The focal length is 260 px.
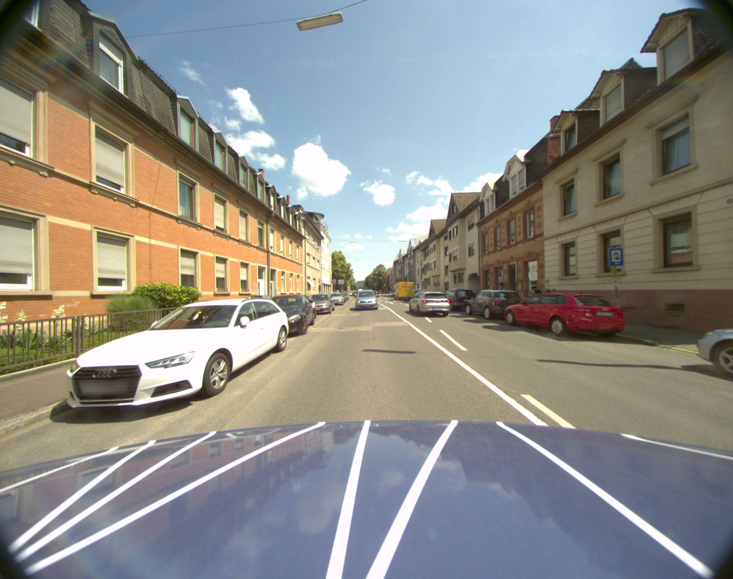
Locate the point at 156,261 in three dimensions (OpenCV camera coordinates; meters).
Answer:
(-8.17, -1.19, 9.94)

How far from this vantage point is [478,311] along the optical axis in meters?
14.4

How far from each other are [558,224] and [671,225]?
5.49 meters

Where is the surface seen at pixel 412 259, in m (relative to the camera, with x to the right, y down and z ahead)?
(10.56, -7.65, 60.55)

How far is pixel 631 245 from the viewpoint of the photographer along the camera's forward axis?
402 inches

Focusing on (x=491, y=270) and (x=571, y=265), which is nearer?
(x=571, y=265)

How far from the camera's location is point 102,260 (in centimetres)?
816

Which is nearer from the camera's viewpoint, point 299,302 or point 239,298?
point 299,302

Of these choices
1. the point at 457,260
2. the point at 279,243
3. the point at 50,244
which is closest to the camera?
the point at 50,244

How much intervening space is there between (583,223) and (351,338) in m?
12.7

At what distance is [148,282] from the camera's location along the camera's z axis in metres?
9.60

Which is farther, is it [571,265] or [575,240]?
[571,265]

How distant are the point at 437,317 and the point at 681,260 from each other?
9787mm

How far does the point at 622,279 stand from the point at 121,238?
18.9m

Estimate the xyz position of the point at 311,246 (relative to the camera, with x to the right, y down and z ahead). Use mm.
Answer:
(-7488, -6078, 34032)

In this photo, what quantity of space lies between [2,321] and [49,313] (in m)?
0.87

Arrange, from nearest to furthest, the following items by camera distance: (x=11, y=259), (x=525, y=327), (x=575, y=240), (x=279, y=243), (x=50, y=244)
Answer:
(x=11, y=259) → (x=50, y=244) → (x=525, y=327) → (x=575, y=240) → (x=279, y=243)

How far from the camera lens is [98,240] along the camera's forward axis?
316 inches

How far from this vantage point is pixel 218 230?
47.4 feet

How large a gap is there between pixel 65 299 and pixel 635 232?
1912cm

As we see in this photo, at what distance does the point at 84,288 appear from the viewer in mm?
7470

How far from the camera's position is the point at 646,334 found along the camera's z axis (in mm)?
8899

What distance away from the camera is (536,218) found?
16235 millimetres
